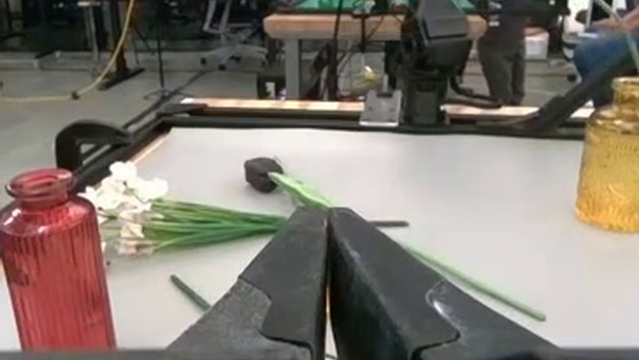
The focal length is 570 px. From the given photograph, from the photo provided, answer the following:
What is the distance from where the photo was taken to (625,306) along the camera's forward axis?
1.383 feet

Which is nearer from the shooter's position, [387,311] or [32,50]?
[387,311]

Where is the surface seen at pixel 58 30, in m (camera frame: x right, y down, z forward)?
(-2.425, -1.383, 5.007)

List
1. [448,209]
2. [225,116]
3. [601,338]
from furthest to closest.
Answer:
[225,116] > [448,209] > [601,338]

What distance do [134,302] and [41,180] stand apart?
0.16 metres

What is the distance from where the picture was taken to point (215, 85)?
4297mm

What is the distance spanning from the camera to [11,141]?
3.39 meters

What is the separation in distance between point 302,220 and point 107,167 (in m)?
0.60

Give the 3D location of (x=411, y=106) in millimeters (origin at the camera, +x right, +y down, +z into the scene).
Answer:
(120, -98, 761)

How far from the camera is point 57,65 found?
5.10m

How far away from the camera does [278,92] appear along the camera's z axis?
287.5cm

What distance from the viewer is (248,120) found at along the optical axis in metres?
0.82

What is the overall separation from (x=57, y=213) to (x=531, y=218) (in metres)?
0.42

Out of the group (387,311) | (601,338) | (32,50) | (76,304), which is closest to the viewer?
(387,311)

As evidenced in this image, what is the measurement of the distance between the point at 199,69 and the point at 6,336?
4.64m

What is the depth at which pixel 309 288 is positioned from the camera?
0.242 feet

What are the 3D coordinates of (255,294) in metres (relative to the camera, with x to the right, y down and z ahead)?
(-0.008, 0.014, 0.072)

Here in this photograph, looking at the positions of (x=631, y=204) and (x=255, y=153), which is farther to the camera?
(x=255, y=153)

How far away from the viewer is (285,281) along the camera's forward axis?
0.07 metres

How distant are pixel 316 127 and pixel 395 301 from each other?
2.383 ft

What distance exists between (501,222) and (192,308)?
290 millimetres

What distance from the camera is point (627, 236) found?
515 mm

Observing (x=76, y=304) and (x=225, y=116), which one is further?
(x=225, y=116)
